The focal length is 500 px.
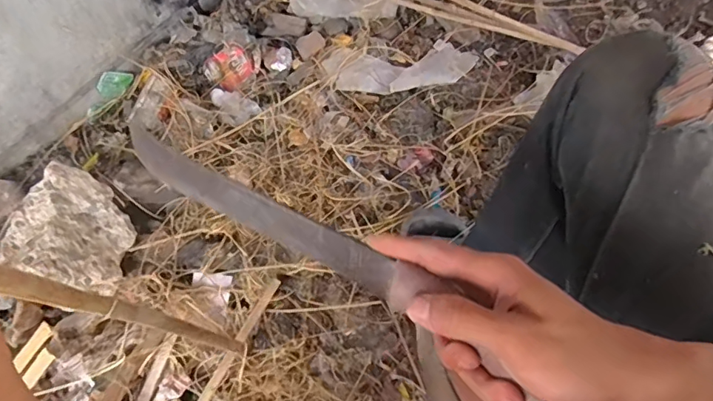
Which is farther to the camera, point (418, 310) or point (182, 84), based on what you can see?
point (182, 84)

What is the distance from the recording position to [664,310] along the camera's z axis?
401mm

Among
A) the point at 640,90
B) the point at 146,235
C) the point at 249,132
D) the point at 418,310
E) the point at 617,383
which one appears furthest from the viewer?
the point at 249,132

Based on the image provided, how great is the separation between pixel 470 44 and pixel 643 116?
0.668m

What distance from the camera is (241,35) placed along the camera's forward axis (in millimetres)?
1039

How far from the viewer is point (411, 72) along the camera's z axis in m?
0.994

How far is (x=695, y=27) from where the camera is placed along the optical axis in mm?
944

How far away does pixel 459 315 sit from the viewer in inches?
11.74

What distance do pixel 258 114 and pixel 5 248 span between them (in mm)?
489

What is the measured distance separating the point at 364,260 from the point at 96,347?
0.622 m

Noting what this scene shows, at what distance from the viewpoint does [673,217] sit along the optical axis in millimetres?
401

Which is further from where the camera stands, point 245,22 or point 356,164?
point 245,22

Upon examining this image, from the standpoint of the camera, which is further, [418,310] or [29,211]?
[29,211]

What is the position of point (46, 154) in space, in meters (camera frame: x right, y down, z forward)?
(-0.609, -0.091, 0.943)

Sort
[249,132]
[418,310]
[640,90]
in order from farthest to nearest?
1. [249,132]
2. [640,90]
3. [418,310]

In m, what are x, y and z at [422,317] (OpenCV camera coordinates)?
(0.039, 0.071, 0.313)

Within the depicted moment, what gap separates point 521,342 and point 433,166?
2.103 feet

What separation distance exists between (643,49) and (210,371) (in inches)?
27.37

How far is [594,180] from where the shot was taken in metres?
0.427

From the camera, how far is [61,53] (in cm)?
87.0

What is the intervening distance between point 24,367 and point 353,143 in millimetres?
654

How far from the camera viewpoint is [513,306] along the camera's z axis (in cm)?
29.8

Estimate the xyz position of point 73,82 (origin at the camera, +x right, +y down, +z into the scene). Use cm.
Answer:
(-54.6, -22.8, 92.4)
